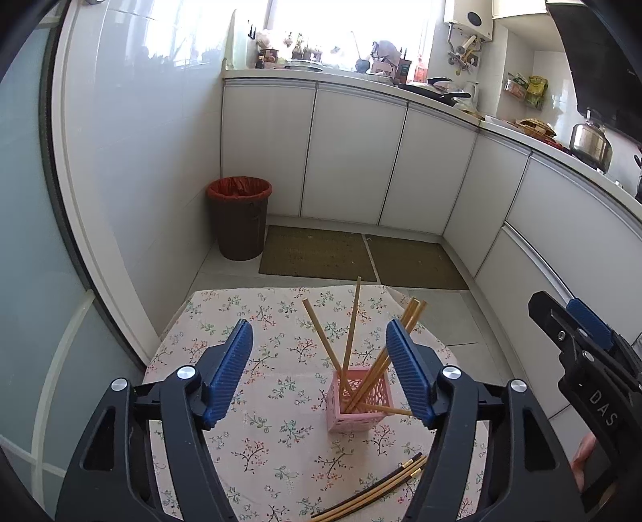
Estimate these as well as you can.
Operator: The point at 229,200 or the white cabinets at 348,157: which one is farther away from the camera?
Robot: white cabinets at 348,157
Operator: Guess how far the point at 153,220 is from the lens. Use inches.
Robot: 21.8
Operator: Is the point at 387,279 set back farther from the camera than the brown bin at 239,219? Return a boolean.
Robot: true
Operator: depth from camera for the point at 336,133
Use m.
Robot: 0.961
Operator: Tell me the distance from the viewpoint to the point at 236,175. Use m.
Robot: 1.060
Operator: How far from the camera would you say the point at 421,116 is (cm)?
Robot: 90.4
